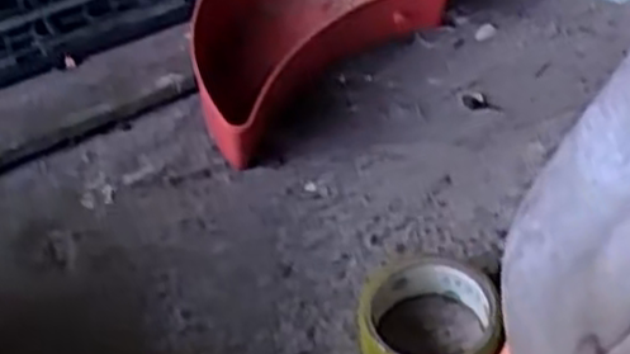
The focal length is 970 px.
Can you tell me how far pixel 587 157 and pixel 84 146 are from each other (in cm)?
53.7

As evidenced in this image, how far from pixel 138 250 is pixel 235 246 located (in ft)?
0.242

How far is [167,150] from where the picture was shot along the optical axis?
0.825 meters

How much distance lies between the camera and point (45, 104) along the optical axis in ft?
2.711

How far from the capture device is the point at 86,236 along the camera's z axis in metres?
0.769

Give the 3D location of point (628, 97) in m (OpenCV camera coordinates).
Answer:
(0.116, -0.030, 0.354)

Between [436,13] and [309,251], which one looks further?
[436,13]

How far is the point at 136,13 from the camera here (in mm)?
864

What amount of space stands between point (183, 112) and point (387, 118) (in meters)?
0.175

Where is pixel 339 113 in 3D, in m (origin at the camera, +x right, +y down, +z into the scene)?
(0.021, -0.055, 0.836)

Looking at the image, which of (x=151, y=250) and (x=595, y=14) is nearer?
(x=151, y=250)

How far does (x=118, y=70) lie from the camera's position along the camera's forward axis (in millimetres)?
843

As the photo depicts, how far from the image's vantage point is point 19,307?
730mm

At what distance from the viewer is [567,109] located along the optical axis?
836 mm

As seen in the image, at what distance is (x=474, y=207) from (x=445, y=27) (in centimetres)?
19.6

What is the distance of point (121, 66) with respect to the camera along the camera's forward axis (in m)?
0.844

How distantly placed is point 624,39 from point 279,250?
1.266 ft

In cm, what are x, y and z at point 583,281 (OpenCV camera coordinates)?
(10.2, 3.9, 36.4)

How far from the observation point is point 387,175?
31.49 inches

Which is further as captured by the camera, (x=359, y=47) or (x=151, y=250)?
(x=359, y=47)

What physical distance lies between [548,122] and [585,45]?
99mm
